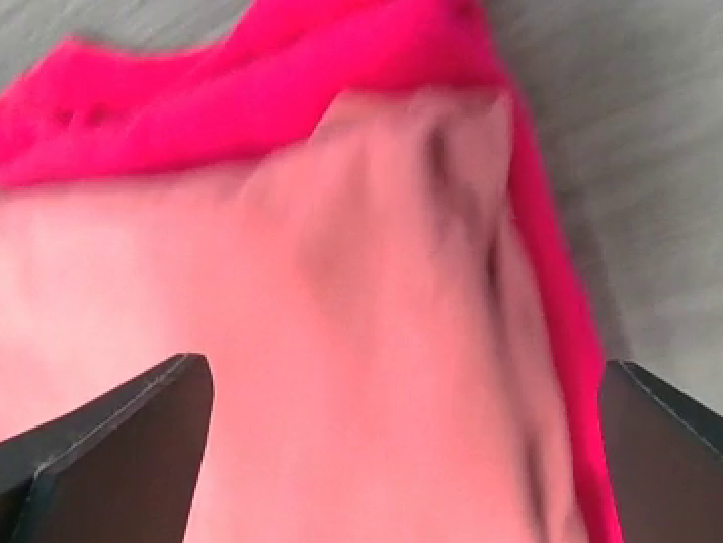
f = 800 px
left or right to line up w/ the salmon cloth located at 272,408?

Confirmed: left.

